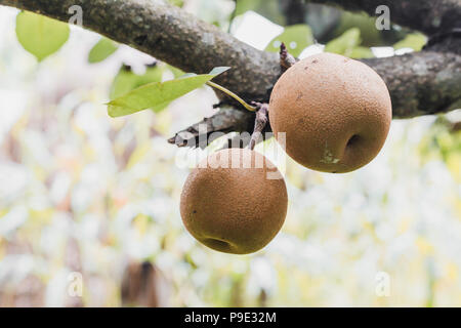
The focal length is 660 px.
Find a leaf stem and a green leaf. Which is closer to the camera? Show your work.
Leaf stem: pixel (232, 95), depth ≈ 47.4 cm
Green leaf: pixel (158, 93), depth ≈ 39.1 cm
Compare the depths: 39.1 < 47.4
Closer: green leaf
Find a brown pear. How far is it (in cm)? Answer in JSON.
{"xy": [331, 113], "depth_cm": 39.0}
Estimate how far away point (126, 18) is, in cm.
47.6
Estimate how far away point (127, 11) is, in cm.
47.5
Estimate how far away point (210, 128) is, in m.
0.506
